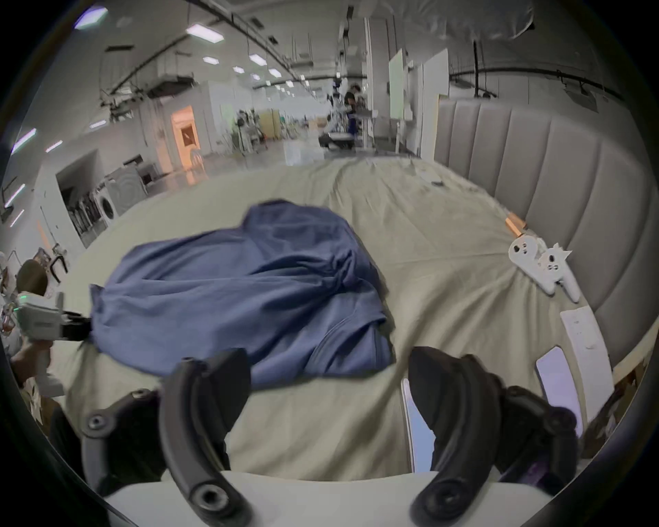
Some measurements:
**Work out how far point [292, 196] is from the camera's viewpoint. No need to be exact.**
510 mm

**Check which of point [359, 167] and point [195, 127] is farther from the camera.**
point [195, 127]

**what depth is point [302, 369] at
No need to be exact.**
177 mm

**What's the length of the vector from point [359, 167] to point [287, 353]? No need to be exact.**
713 mm

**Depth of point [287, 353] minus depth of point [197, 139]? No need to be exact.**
-4639 mm

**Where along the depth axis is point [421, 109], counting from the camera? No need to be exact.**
2287 mm

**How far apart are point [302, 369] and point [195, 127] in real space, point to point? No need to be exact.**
7969 mm

